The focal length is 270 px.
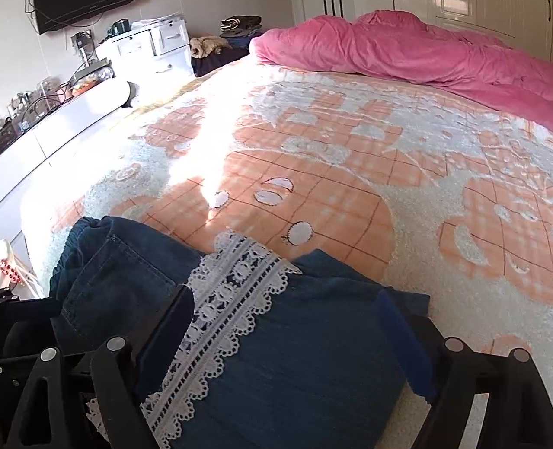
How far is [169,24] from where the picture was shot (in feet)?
4.000

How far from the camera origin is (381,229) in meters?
0.247

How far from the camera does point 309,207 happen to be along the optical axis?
0.287m

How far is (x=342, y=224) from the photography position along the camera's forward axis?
262 millimetres

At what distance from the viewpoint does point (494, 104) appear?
443 mm

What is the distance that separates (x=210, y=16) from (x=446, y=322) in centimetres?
257.2

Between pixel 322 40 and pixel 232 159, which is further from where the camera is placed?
pixel 322 40

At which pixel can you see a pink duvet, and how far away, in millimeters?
(439, 61), 513 millimeters

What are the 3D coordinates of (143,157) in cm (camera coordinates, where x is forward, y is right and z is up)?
(44.5, -25.2, 12.6)

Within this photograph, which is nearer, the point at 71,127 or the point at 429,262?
the point at 429,262

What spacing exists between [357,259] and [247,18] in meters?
2.510

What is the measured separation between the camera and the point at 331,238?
0.251 meters

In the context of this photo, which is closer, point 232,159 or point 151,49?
point 232,159

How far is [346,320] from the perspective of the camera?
0.565 feet

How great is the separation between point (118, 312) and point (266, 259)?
14.1cm

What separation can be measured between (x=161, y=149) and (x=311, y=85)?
1.250ft

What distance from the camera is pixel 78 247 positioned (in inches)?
8.84

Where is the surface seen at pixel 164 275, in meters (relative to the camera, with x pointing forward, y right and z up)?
(0.226, -0.102, -0.047)
